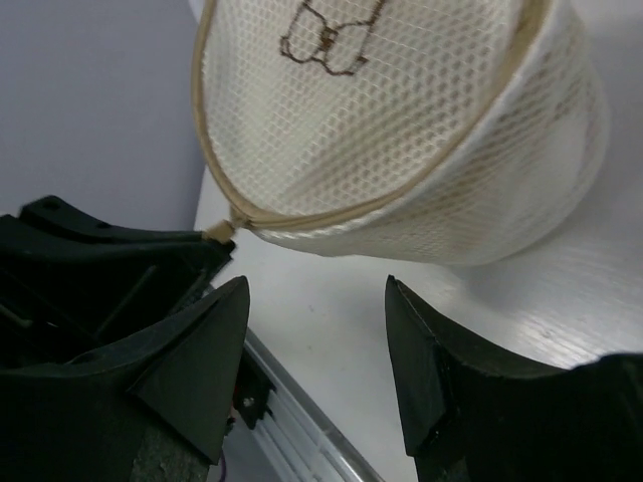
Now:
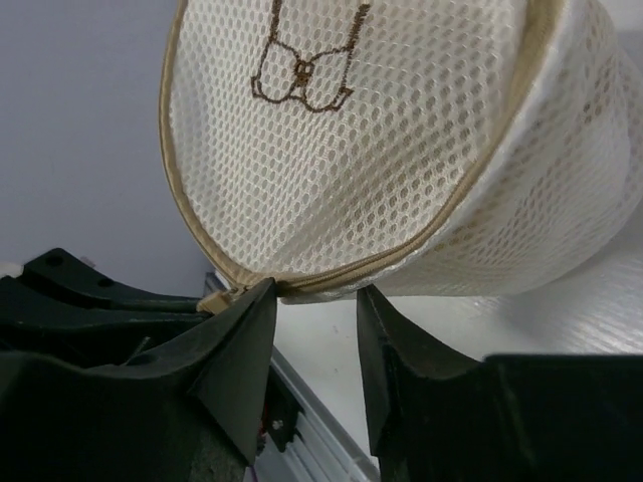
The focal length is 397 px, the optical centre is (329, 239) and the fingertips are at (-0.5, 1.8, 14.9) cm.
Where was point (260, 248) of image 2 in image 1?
[267, 187]
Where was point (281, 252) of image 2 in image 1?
[285, 193]
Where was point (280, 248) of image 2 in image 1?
[284, 189]
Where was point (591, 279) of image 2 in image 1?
[543, 257]
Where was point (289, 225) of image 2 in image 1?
[295, 170]
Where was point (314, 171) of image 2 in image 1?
[325, 125]
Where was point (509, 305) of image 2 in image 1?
[470, 276]
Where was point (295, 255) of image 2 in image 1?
[297, 198]
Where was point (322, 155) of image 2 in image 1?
[333, 112]
